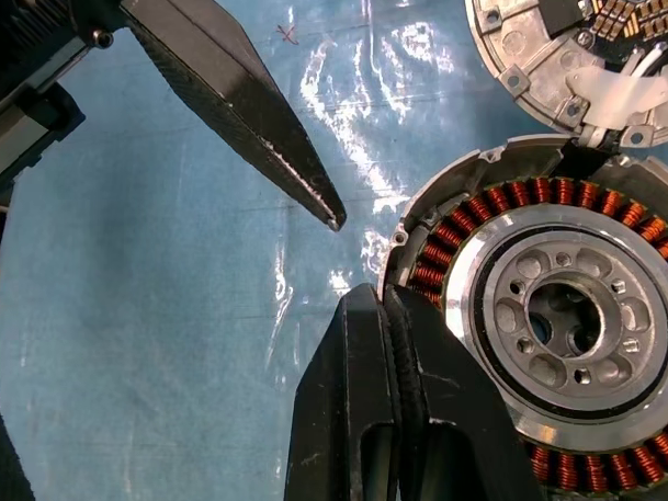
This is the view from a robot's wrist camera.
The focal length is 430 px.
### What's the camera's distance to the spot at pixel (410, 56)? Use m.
0.17m

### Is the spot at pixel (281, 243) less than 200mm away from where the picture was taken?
yes

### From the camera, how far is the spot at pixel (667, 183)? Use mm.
111mm

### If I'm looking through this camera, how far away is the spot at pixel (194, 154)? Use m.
0.18m

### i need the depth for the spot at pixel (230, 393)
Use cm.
15cm

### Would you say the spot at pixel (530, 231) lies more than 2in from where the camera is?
yes

